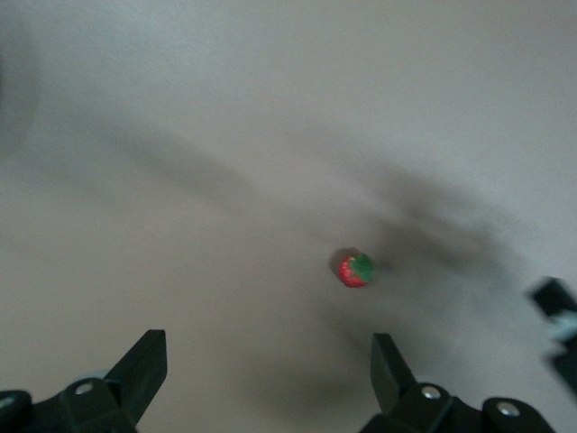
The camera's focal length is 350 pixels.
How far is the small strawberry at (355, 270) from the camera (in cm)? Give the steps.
Physical size ≈ 3.2 cm
Endpoints: (339, 270), (373, 270)
Size in pixels = 373 - 339 = 34 px
Depth = focal length · physical size / size in pixels = 350 · 3.2 / 34 = 32.9 cm
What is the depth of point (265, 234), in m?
0.334
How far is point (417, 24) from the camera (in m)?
0.293
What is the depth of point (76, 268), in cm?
33.6
